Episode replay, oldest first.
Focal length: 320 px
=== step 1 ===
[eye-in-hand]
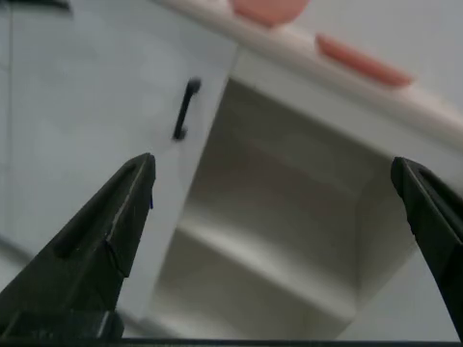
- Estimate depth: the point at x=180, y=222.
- 60.9 centimetres
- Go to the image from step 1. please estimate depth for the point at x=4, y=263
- 83.3 centimetres
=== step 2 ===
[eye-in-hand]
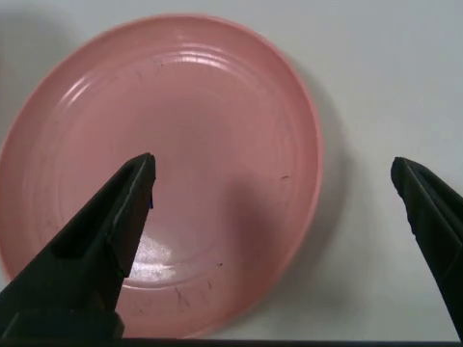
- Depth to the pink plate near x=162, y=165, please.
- 20.0 centimetres
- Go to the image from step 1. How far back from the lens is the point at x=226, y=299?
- 81.3 centimetres
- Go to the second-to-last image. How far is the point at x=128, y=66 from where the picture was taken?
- 51.2 centimetres
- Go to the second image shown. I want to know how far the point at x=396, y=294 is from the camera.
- 14.9 centimetres
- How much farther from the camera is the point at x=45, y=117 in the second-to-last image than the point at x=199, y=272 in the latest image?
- 45.0 centimetres
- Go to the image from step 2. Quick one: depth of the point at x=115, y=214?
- 9.1 centimetres
